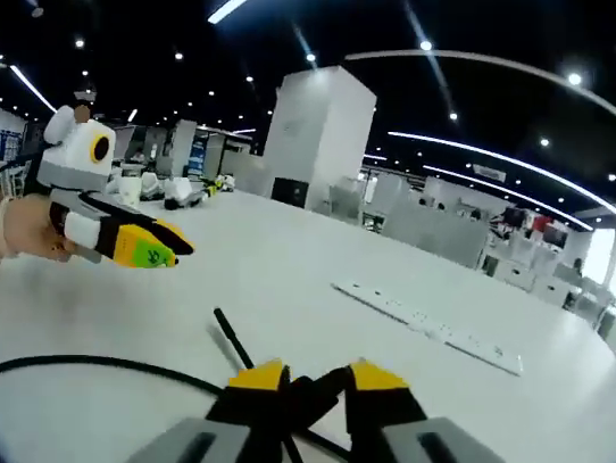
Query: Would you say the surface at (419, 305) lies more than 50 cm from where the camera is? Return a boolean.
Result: False
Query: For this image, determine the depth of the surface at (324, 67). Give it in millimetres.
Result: Approximately 2588 mm.
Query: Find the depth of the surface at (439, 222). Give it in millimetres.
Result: Approximately 887 mm.
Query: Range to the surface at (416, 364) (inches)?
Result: Approximately 6.8 in.
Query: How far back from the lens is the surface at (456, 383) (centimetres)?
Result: Approximately 14.8 cm.
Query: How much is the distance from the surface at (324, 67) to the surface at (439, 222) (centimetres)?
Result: Approximately 272.0 cm.
